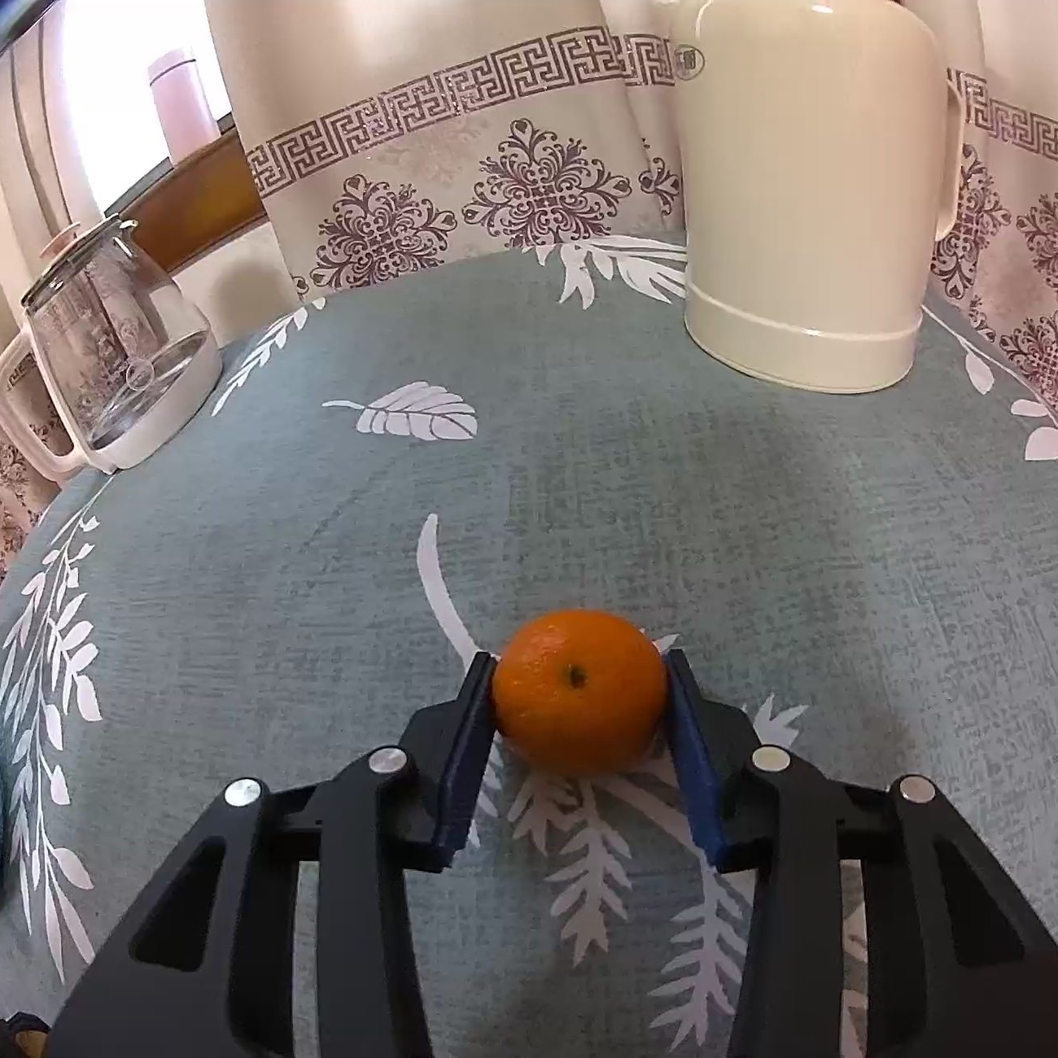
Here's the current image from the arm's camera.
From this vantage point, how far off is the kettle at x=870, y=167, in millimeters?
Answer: 121 mm
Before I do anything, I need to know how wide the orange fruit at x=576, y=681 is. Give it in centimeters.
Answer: 3.7 cm
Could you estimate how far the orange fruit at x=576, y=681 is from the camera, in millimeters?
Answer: 98 mm
